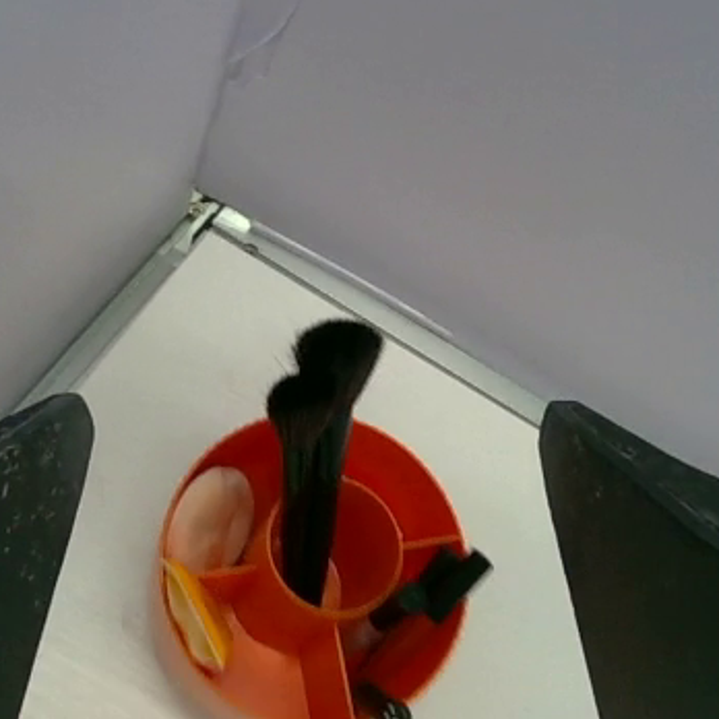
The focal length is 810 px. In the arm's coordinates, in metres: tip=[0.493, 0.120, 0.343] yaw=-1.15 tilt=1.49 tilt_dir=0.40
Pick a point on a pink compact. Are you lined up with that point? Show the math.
Pink compact: at (211, 517)
Spot straight below the gripper: (138, 706)
Offset right in the picture ≈ 0.015 m
Offset up in the picture ≈ 0.069 m
Picture right, in the arm's axes = (cos(yaw), sin(yaw)) = (cos(-1.15), sin(-1.15)) = (0.408, -0.913)
Picture up, in the arm's axes = (-sin(yaw), cos(yaw)) = (0.913, 0.408)
Move = offset right × picture right + offset up × picture up = 0.015 × (0.408, -0.913) + 0.069 × (0.913, 0.408) = (0.069, 0.014) m
Goal = tip + move = (0.493, 0.120) + (0.069, 0.014) = (0.562, 0.134) m
Distance to move = √(0.069² + 0.014²) = 0.070 m
Lined up (within 0.02 m)? 0.070 ≥ 0.02, so no
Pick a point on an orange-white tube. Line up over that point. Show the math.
Orange-white tube: at (191, 616)
Spot straight below the gripper: (138, 706)
Offset right in the picture ≈ 0.009 m
Offset up in the picture ≈ 0.020 m
Picture right, in the arm's axes = (cos(yaw), sin(yaw)) = (cos(-1.15), sin(-1.15)) = (0.408, -0.913)
Picture up, in the arm's axes = (-sin(yaw), cos(yaw)) = (0.913, 0.408)
Move = offset right × picture right + offset up × picture up = 0.009 × (0.408, -0.913) + 0.020 × (0.913, 0.408) = (0.022, 0.000) m
Goal = tip + move = (0.493, 0.120) + (0.022, 0.000) = (0.515, 0.120) m
Distance to move = √(0.022² + 0.000²) = 0.022 m
Lined up before moving (within 0.02 m)? 0.022 ≥ 0.02, so no
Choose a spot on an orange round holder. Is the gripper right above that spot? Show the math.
Orange round holder: at (290, 693)
Spot straight below the gripper: (138, 706)
Offset right in the picture ≈ 0.062 m
Offset up in the picture ≈ 0.000 m
Picture right, in the arm's axes = (cos(yaw), sin(yaw)) = (cos(-1.15), sin(-1.15)) = (0.408, -0.913)
Picture up, in the arm's axes = (-sin(yaw), cos(yaw)) = (0.913, 0.408)
Move = offset right × picture right + offset up × picture up = 0.062 × (0.408, -0.913) + 0.000 × (0.913, 0.408) = (0.025, -0.057) m
Goal = tip + move = (0.493, 0.120) + (0.025, -0.057) = (0.518, 0.063) m
Distance to move = √(0.025² + (-0.057)²) = 0.062 m
Lined up (within 0.02 m)? 0.062 ≥ 0.02, so no
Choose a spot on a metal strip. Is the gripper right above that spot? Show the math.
Metal strip: at (374, 300)
Spot straight below the gripper: (138, 706)
Offset right in the picture ≈ 0.126 m
Offset up in the picture ≈ 0.278 m
Picture right, in the arm's axes = (cos(yaw), sin(yaw)) = (cos(-1.15), sin(-1.15)) = (0.408, -0.913)
Picture up, in the arm's axes = (-sin(yaw), cos(yaw)) = (0.913, 0.408)
Move = offset right × picture right + offset up × picture up = 0.126 × (0.408, -0.913) + 0.278 × (0.913, 0.408) = (0.305, -0.002) m
Goal = tip + move = (0.493, 0.120) + (0.305, -0.002) = (0.798, 0.118) m
Distance to move = √(0.305² + (-0.002)²) = 0.305 m
Lined up (within 0.02 m)? 0.305 ≥ 0.02, so no
